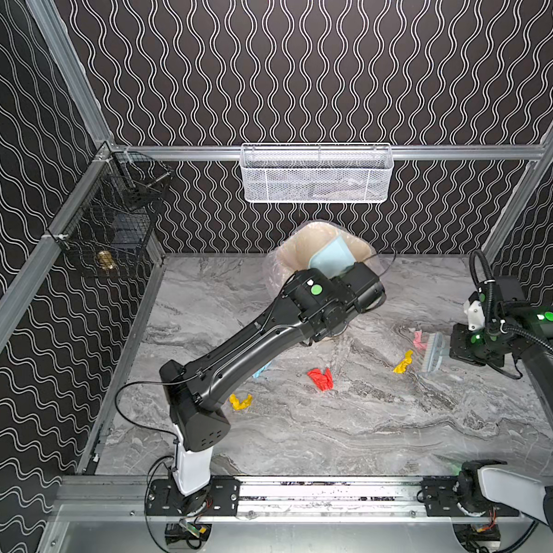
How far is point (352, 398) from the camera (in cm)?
90.4
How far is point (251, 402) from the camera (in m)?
0.896
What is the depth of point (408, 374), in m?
0.948
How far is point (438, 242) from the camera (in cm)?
123.4
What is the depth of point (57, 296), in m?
0.758
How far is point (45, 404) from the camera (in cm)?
73.0
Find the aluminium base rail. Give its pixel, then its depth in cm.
(79, 498), 77.1 cm
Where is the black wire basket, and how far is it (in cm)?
(108, 226), 94.1 cm
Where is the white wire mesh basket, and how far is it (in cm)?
(308, 173), 104.4 cm
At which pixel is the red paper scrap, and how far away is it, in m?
(323, 380), 0.911 m
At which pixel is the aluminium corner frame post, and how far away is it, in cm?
(59, 38), 73.3 cm
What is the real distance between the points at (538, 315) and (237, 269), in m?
0.915
